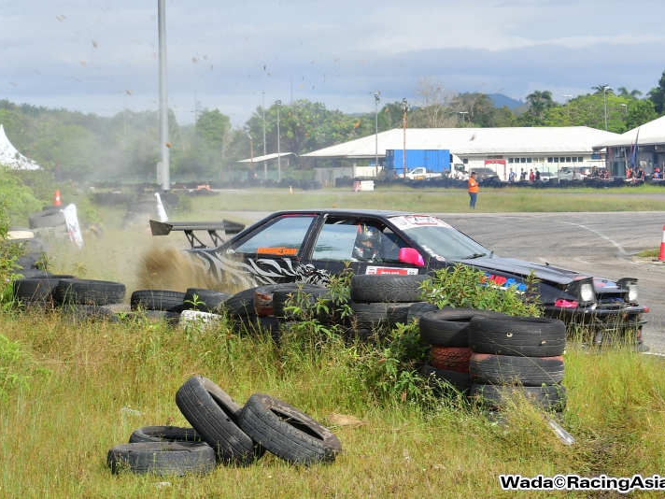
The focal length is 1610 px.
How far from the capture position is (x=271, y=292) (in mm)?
14828

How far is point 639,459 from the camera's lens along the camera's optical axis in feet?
28.9

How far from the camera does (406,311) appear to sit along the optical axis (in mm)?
12609

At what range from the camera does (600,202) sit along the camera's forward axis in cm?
7819

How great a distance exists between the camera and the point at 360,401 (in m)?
11.8

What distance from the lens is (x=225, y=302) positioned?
50.8ft

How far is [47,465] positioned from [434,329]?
3.19m

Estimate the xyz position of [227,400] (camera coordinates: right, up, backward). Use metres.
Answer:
(-0.67, -0.96, -10.24)

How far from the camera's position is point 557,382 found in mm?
10469

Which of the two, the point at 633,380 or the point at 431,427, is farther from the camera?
the point at 633,380

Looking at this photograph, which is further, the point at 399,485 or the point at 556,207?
the point at 556,207

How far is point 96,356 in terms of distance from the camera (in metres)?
13.6

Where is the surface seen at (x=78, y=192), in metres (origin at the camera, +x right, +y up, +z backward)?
(-10.11, 2.25, -64.12)

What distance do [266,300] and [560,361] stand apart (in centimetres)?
463

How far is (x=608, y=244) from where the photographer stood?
4372 centimetres

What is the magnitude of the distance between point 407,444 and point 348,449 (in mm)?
372

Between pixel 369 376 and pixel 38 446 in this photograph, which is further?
pixel 369 376

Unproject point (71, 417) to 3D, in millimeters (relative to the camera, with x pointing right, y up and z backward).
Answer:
(-1815, -1166, -11187)

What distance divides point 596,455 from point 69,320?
25.9ft

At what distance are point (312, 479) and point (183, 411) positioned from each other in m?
1.38

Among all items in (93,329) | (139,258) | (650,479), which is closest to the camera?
(650,479)

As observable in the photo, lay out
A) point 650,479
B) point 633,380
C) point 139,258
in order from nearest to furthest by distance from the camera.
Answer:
point 650,479, point 633,380, point 139,258

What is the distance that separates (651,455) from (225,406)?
280cm
